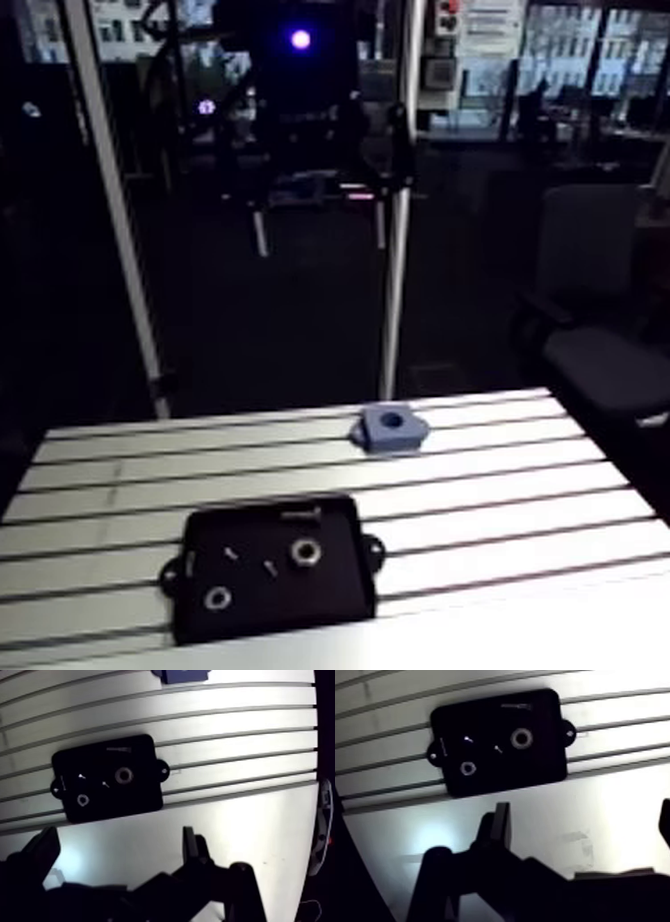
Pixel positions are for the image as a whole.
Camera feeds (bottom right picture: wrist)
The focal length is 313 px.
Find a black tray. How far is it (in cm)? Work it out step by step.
Pixel: (538, 766)
Edges: (427, 755), (576, 730)
Span in the image = sqrt((576 - 427)^2 + (755 - 730)^2) = 151 px
Physical span: about 24.3 cm
Distance from the camera = focal length * physical span / span in the image = 313 * 24.3 / 151 = 50.4 cm
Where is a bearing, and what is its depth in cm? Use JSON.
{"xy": [521, 739], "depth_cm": 48.7}
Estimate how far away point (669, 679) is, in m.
0.481
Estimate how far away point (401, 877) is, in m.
0.574
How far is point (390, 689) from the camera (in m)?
0.448
